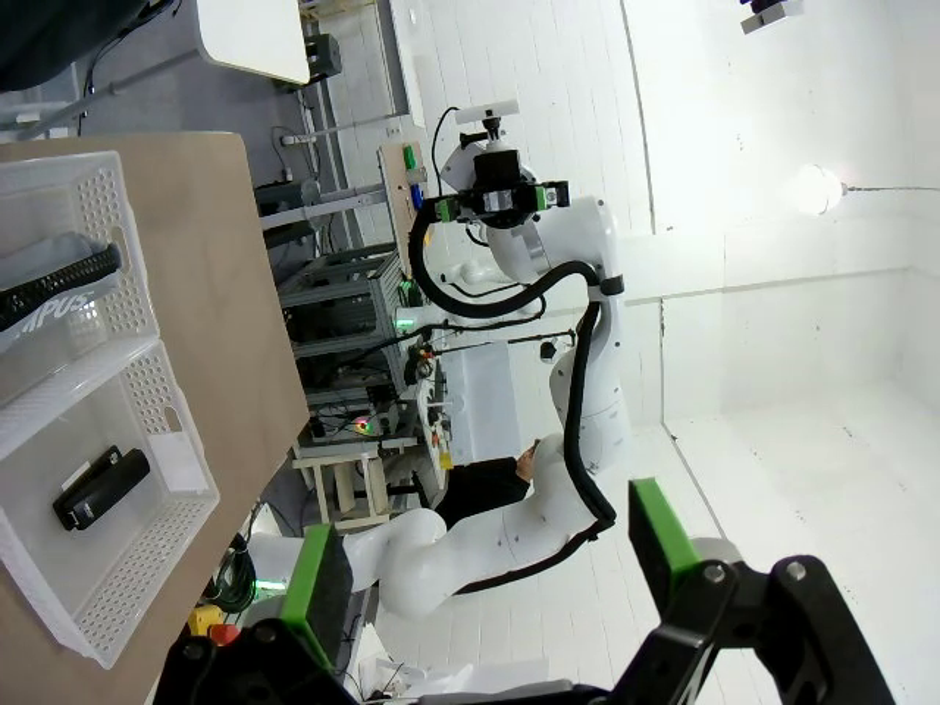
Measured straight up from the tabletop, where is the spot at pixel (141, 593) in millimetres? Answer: Its height is 62 millimeters.
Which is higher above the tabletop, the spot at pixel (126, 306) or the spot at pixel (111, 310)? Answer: It's the spot at pixel (126, 306).
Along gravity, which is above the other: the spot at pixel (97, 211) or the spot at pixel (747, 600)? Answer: The spot at pixel (747, 600) is higher.
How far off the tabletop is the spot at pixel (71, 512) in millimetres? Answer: Its height is 31 millimeters.
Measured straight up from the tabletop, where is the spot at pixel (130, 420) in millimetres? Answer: It's 0 millimeters up.
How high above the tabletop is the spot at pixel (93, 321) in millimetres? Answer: Its height is 0 millimeters.
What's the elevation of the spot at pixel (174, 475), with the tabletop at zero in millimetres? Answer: Its height is 22 millimeters.
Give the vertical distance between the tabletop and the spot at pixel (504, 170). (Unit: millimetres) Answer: Its height is 465 millimeters.
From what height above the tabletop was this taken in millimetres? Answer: It's 454 millimeters up.
